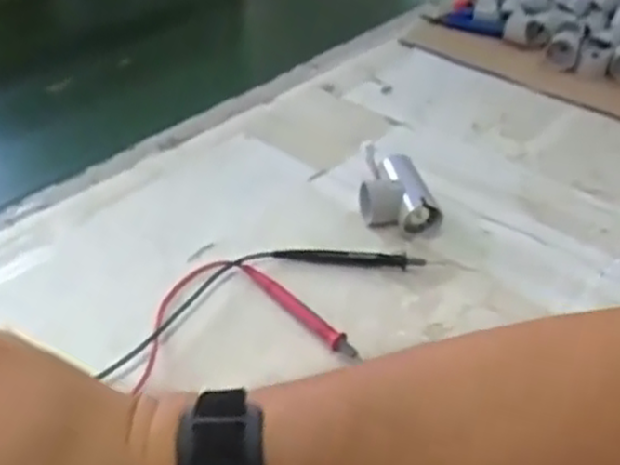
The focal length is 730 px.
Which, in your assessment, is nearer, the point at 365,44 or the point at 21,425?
the point at 21,425

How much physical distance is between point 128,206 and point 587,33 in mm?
573

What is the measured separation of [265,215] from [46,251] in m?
0.169

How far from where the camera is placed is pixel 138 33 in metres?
1.081

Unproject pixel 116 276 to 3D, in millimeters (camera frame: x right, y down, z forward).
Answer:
(-144, 33, 548)

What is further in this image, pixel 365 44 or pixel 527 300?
pixel 365 44

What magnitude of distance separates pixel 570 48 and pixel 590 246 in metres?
0.331

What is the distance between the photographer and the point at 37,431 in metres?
0.282

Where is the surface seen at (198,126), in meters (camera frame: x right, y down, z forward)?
(-0.108, -0.103, 0.712)

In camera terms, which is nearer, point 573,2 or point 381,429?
point 381,429

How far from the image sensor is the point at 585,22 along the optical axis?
0.866 meters

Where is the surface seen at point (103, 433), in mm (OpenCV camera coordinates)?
(-81, 79, 290)

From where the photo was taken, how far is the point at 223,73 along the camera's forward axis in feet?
3.757

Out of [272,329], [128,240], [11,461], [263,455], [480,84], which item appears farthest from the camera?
[480,84]

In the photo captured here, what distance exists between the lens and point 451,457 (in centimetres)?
29.8

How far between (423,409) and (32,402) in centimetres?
15.4

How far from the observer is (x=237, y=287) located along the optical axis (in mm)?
529

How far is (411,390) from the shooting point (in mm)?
301

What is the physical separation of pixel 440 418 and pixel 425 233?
30.0 centimetres

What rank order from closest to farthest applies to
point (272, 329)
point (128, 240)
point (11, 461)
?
point (11, 461) < point (272, 329) < point (128, 240)

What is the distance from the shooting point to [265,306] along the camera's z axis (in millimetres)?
520

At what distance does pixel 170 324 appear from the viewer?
503 mm

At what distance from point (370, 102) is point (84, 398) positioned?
0.523 metres
